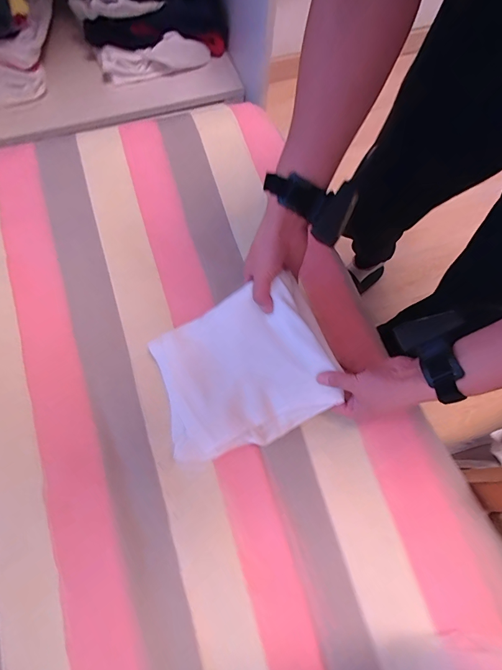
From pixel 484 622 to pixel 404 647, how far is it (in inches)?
4.19

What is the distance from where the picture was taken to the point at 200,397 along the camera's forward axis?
0.498 m

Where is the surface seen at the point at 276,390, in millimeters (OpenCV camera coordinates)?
(36, 82, 493)

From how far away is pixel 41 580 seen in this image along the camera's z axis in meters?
0.440

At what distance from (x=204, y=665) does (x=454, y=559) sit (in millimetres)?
363

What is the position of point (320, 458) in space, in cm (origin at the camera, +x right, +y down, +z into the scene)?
(10.6, 19.2, 52.3)

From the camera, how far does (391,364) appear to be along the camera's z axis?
43.5cm

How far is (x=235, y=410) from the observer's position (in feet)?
1.622

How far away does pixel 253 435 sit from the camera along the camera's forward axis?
0.489 meters

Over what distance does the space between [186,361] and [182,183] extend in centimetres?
34.5

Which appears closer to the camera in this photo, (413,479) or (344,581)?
(344,581)

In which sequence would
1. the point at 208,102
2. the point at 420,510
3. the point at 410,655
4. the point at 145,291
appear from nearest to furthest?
the point at 410,655
the point at 420,510
the point at 145,291
the point at 208,102

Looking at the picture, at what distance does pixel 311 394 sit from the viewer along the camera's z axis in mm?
484

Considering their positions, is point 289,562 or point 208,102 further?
point 208,102

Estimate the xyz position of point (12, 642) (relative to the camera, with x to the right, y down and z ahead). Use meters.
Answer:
(-0.295, 0.381, 0.398)

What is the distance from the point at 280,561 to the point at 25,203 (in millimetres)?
695

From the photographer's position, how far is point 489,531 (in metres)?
0.483

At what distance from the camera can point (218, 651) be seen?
1.381 ft

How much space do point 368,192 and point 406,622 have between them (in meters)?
0.617

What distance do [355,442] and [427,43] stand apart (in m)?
0.530

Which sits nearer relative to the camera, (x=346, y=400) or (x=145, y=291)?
(x=346, y=400)

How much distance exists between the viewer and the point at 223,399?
1.630 ft

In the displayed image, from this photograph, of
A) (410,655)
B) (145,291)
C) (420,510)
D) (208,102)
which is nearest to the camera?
(410,655)
